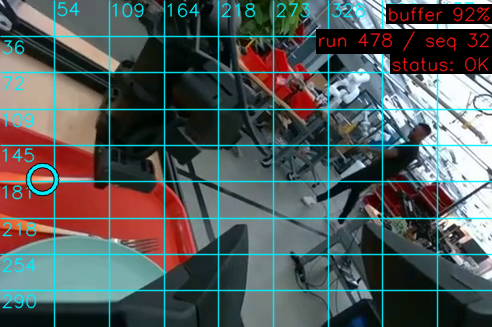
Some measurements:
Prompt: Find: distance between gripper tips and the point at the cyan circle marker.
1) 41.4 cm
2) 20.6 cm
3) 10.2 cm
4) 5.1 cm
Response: 1

